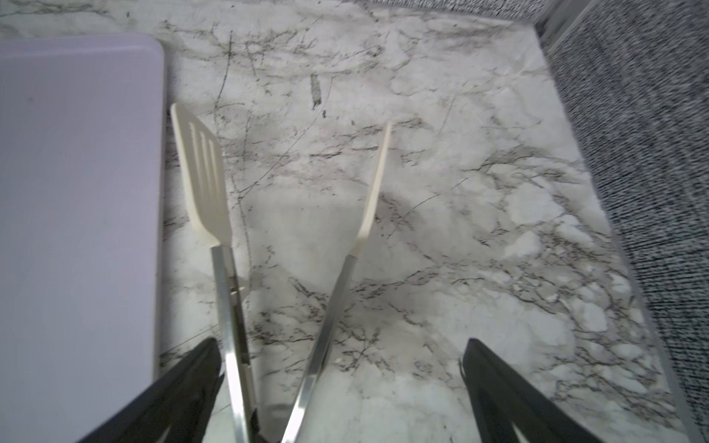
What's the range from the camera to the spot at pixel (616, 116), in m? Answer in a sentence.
In this image, the depth of the spot at pixel (616, 116) is roughly 0.297 m.
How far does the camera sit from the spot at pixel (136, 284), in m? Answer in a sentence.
Looking through the camera, the spot at pixel (136, 284) is about 0.176 m away.
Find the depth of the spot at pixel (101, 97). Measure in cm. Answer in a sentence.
From the viewpoint of this photo, the spot at pixel (101, 97) is 22.7 cm away.
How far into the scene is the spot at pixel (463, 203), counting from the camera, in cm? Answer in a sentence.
Relative to the camera, the spot at pixel (463, 203) sits at a depth of 23.0 cm.
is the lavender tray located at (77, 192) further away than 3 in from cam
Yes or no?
yes
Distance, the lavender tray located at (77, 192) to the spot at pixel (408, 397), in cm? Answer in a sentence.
The lavender tray located at (77, 192) and the spot at pixel (408, 397) sit about 28.9 cm from each other.
